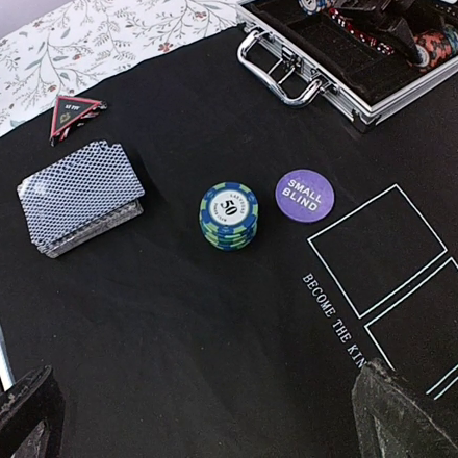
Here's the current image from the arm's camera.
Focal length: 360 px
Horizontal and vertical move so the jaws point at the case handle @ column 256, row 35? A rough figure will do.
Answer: 5 centimeters right and 10 centimeters up, then it's aligned.
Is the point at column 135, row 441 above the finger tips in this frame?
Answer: No.
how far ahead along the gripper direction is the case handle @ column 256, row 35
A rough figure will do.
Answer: Roughly 32 centimeters.
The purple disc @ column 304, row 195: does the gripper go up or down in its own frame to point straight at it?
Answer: For pointing at the purple disc @ column 304, row 195, the required vertical shift in the tool frame is down.
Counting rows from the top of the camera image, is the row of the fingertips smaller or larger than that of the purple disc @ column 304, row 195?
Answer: The row number is larger for the fingertips.
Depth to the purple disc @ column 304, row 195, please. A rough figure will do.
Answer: About 27 centimeters.
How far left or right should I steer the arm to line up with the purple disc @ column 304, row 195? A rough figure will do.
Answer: Maybe 8 centimeters right.
